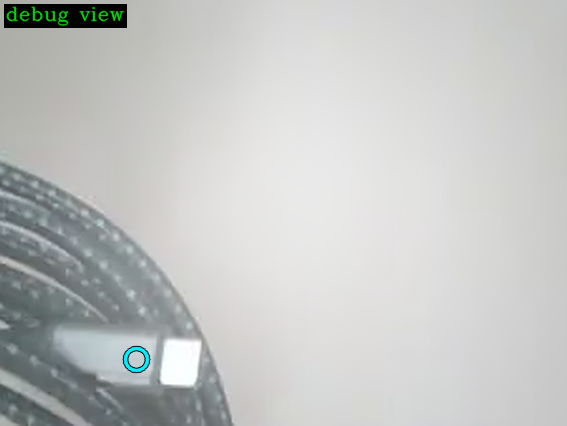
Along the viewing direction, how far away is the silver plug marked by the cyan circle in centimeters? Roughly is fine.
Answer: 13 cm from the camera.
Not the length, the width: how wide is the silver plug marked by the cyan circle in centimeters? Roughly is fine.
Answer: I'd estimate 1 cm.
